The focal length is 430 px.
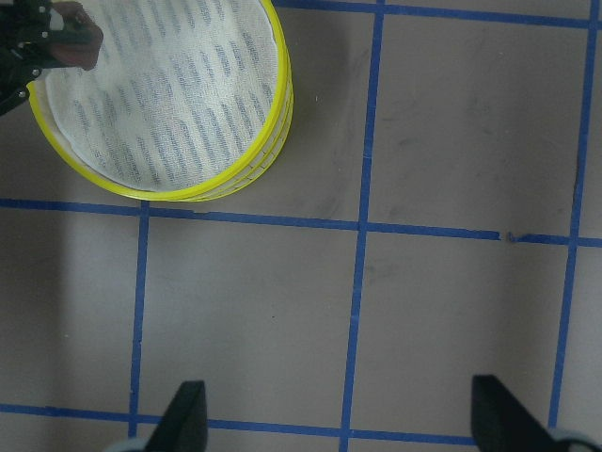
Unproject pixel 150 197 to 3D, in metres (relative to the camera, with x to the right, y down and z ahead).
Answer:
(-0.133, -0.022, 0.371)

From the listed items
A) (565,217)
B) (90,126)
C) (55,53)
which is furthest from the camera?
(565,217)

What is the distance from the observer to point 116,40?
39.0cm

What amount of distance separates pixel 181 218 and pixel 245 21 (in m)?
0.218

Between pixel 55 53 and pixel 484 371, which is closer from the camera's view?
pixel 55 53

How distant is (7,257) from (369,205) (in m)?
0.412

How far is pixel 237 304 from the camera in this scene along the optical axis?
1.610ft

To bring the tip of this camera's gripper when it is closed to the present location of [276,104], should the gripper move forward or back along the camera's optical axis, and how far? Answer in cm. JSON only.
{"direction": "forward", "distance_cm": 19.8}

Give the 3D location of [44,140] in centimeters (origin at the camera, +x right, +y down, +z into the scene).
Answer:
(-29.0, -9.1, 48.0)

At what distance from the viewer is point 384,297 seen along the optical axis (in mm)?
490

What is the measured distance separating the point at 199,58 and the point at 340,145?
0.562ft

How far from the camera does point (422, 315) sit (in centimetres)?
49.1

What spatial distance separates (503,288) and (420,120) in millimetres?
210

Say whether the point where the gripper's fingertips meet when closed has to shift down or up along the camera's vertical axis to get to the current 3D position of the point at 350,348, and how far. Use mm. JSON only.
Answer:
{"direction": "down", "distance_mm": 83}

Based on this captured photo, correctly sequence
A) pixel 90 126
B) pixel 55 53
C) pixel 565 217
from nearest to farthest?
pixel 55 53
pixel 90 126
pixel 565 217

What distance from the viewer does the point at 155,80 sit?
1.293 feet

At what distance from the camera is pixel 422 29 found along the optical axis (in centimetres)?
47.1

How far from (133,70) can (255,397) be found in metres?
0.367

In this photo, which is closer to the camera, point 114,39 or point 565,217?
point 114,39

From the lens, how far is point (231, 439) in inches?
19.69

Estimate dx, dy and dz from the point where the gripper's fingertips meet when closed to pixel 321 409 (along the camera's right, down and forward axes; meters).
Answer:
(0.006, 0.153, 0.338)

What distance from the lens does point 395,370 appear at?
495 mm

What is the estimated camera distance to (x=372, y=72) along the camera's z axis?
0.474 metres

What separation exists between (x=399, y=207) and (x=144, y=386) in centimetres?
35.4

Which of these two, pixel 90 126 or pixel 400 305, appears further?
pixel 400 305

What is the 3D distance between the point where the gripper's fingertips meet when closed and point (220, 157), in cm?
28.5

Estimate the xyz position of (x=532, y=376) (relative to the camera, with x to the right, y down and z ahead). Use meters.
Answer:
(0.258, 0.175, 0.495)
